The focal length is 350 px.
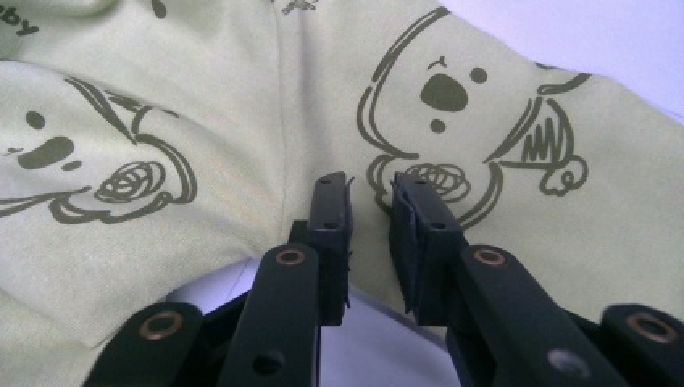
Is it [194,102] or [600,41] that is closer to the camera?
[194,102]

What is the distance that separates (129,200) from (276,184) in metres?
0.041

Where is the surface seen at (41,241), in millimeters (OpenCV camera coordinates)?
(-79, 13, 92)

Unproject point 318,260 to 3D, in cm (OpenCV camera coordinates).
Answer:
(-0.4, 1.3, 6.9)

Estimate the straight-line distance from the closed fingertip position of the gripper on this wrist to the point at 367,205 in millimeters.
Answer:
16

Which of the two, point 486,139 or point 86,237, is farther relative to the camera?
point 486,139

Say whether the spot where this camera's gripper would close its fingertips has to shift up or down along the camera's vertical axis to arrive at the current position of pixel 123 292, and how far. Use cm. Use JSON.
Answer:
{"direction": "down", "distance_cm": 1.9}

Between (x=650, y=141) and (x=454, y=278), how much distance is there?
0.319 feet

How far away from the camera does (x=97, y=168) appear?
9.9 centimetres

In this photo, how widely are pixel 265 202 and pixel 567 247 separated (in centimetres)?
9.1

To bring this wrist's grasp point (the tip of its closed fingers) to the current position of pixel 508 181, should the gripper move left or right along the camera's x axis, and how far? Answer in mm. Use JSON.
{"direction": "right", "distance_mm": 44}

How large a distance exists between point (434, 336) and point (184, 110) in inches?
3.88

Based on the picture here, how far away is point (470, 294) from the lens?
63 millimetres

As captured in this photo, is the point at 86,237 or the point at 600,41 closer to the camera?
the point at 86,237

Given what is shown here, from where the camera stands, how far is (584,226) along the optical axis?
10.7 centimetres

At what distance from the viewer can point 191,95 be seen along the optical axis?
0.347 feet

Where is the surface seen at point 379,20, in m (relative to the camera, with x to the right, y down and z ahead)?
(0.014, -0.064, 0.129)

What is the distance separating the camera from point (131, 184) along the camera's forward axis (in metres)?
0.098

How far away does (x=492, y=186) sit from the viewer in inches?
4.31

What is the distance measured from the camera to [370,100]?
0.102 m

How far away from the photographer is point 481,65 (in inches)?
4.81

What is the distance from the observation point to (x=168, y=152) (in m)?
0.099

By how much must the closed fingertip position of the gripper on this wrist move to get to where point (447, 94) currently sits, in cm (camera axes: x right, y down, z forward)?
(2.7, -4.0, 0.7)

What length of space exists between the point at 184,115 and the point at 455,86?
0.088 metres

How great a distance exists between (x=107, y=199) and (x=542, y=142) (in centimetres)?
13.2
